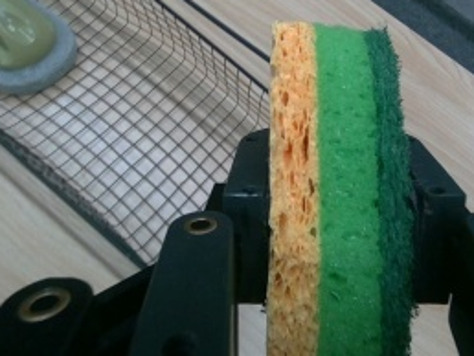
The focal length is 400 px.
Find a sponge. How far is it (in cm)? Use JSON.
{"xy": [340, 213], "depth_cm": 7.1}
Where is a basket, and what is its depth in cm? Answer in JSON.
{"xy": [127, 134], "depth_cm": 33.1}
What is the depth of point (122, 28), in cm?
37.0
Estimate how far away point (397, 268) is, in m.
0.069
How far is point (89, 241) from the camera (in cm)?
29.3
